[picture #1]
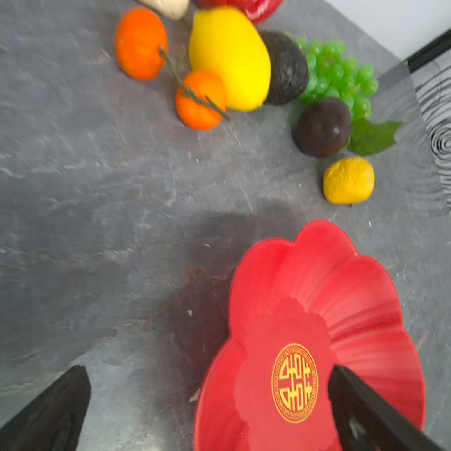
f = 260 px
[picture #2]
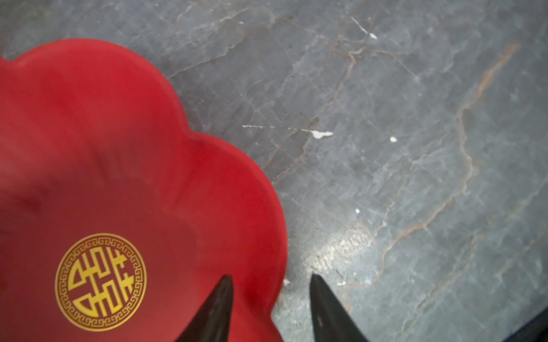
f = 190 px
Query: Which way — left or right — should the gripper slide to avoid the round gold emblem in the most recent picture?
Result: Right.
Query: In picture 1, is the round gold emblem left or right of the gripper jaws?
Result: Right.
